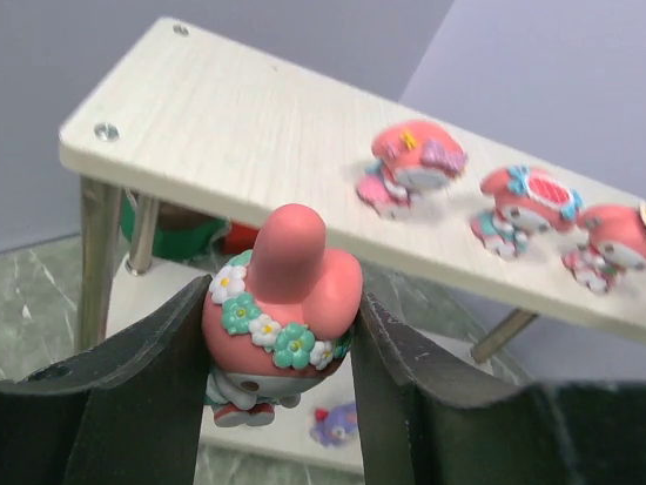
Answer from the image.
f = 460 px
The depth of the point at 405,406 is 71 mm.
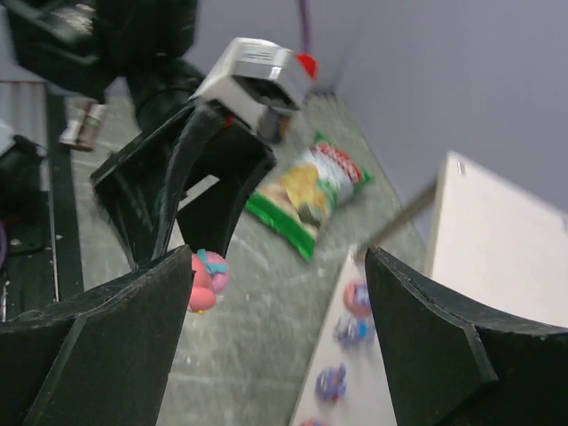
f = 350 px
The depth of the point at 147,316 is 103 mm.
